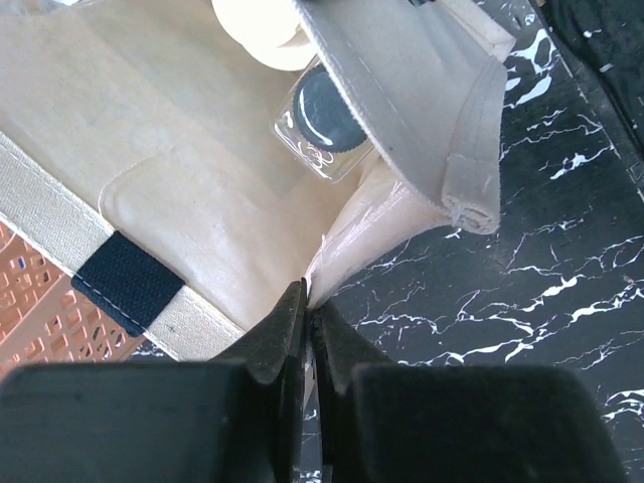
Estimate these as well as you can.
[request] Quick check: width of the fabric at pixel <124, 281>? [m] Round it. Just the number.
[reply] 0.04
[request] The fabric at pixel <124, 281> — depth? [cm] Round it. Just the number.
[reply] 17
